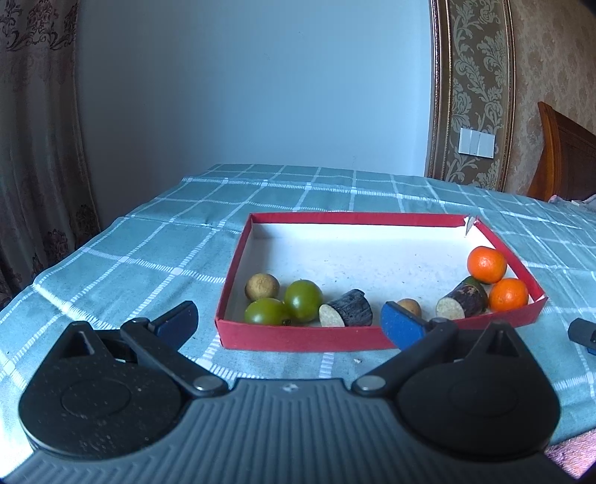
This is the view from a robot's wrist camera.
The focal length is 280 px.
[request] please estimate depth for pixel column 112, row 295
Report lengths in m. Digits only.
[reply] 0.246
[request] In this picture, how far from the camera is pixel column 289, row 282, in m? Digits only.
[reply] 0.273
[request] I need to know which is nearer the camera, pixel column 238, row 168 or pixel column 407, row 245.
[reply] pixel column 407, row 245
